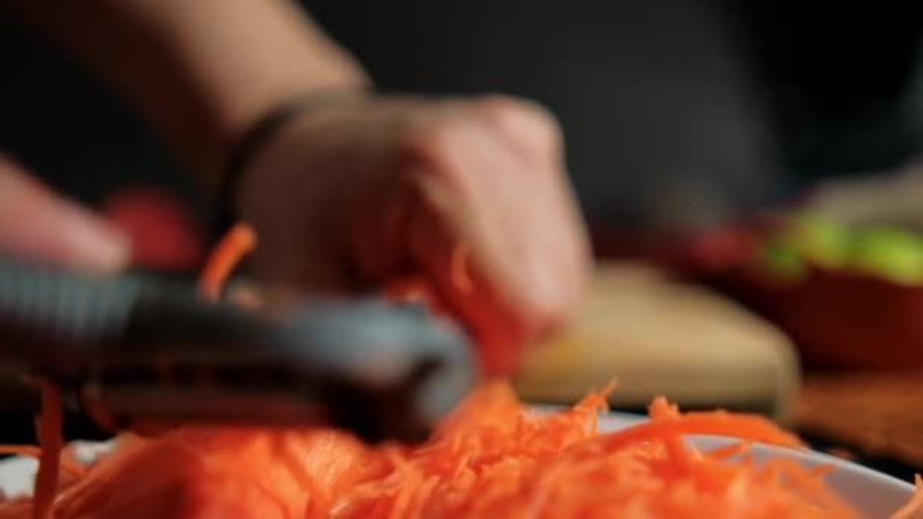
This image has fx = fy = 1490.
I need to know: is the black beaded bracelet over 100 cm from the camera? Write 1 for yes and 0 for no.
0
Please estimate how far the point at (234, 84) lies from the black beaded bracelet seen at (260, 141).
3 cm
How far is it from the point at (492, 138) over to the point at (368, 147)?
4 cm
